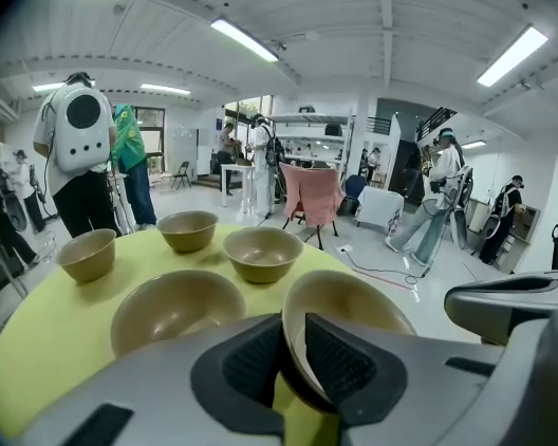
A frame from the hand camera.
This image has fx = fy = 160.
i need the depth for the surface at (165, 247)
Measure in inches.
11.2 in.
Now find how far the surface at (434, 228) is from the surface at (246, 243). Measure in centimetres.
218.2 cm.
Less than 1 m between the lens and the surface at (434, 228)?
No.
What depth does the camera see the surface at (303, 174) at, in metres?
1.458 m.
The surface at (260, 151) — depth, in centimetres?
220.7 cm.
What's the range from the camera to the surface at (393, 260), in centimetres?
158.2 cm.
